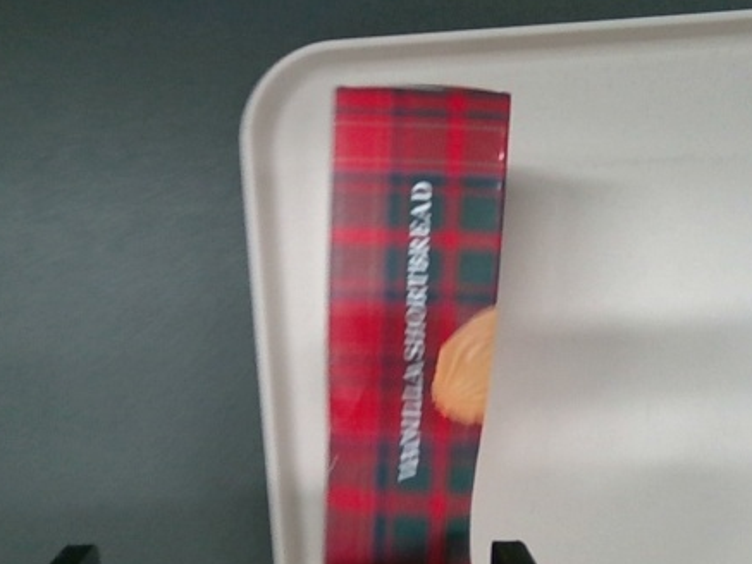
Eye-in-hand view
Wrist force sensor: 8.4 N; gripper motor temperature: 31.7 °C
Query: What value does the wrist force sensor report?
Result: 8.4 N
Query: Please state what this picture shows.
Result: The picture shows a tartan-patterned package labelled "Vanilla Shortbread" lying on a white tray, which rests on a dark grey surface.
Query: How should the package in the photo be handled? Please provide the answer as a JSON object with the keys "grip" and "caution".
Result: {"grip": "Hold it gently by its two long sides.", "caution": "Avoid squeezing or dropping it, as the contents may break."}
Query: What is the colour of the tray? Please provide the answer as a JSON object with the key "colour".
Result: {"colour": "white"}
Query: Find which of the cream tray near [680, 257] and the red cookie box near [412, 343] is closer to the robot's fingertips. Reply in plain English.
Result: The red cookie box is the closer one.
